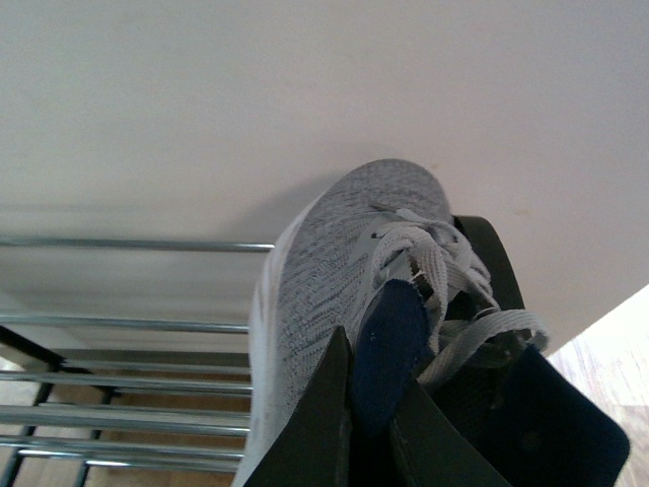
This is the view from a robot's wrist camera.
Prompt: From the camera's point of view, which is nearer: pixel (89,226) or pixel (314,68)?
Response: pixel (314,68)

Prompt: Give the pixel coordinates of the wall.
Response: (303,92)

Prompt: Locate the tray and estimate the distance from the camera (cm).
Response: Can't see any tray.

